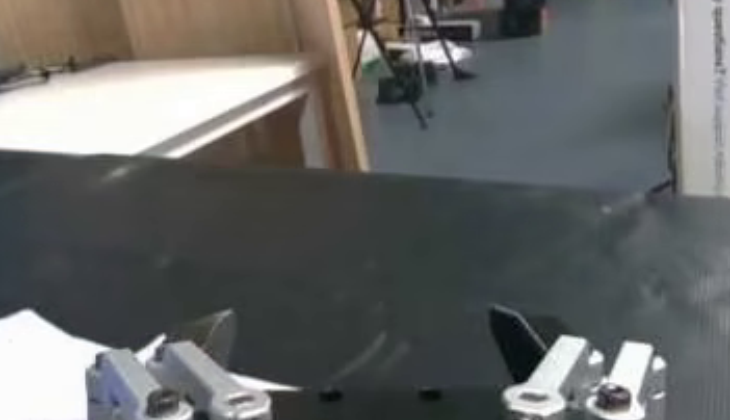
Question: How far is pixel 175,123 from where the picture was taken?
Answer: 1.04 m

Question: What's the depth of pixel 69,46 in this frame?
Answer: 2.06 m

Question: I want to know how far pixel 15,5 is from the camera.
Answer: 2.02 m

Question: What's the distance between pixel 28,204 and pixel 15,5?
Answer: 1.59 m

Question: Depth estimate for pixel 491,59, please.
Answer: 4.56 m

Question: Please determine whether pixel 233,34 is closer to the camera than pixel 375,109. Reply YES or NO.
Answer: YES

